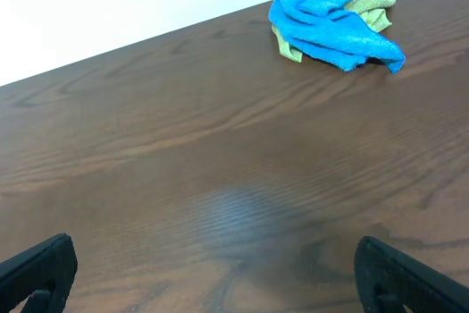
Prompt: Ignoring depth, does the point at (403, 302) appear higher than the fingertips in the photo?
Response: no

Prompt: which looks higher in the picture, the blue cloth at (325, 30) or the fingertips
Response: the blue cloth at (325, 30)

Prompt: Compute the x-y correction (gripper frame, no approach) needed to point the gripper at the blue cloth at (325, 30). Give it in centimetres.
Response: right by 16.7 centimetres, up by 5.7 centimetres

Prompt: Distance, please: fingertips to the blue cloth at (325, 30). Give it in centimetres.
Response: roughly 43.1 centimetres

